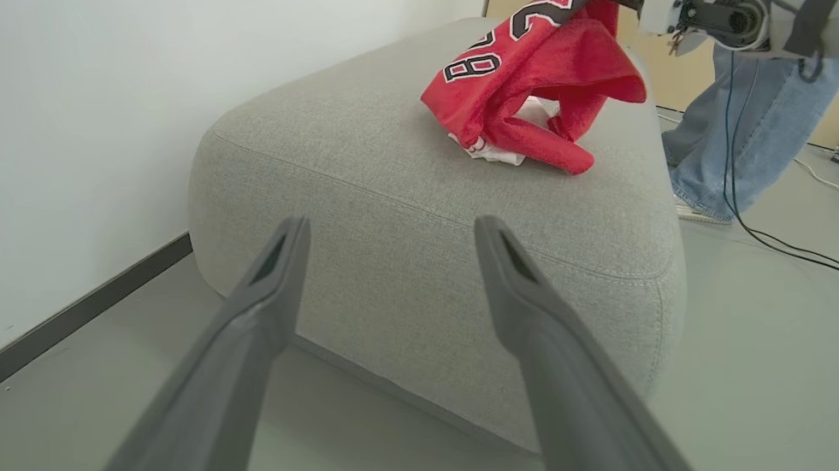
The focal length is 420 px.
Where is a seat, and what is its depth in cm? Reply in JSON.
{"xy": [367, 155], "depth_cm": 44.3}
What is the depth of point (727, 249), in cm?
100.4
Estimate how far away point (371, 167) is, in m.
0.433
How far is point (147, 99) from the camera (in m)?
0.623
